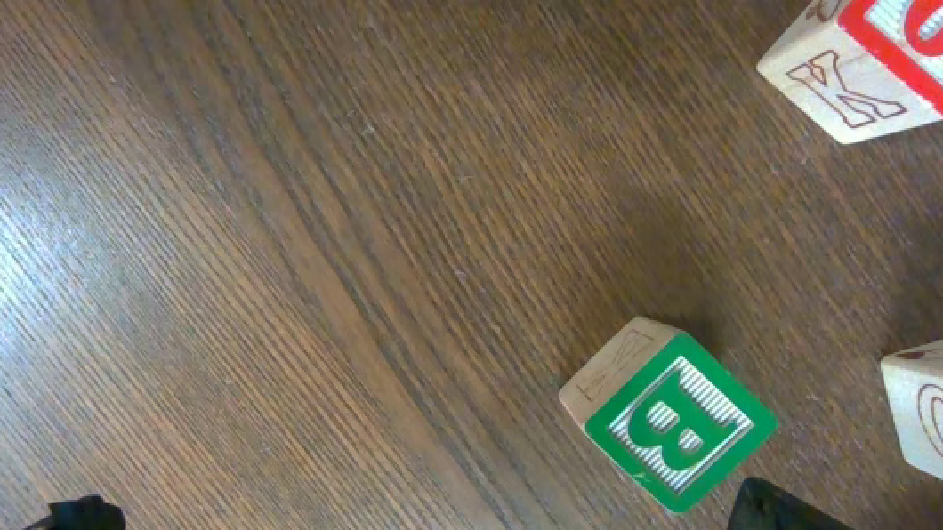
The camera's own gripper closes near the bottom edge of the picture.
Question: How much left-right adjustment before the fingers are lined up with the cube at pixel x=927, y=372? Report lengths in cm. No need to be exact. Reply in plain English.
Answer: For the cube at pixel x=927, y=372: 15 centimeters right.

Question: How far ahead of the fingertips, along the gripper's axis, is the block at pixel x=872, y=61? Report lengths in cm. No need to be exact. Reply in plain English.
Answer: 9 centimeters in the pointing direction.

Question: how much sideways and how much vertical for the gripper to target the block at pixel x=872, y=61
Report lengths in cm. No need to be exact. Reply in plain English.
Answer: That's 12 centimeters right and 7 centimeters up.

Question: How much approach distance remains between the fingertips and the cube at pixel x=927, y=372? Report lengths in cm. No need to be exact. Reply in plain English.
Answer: Roughly 8 centimeters ahead of the tips.

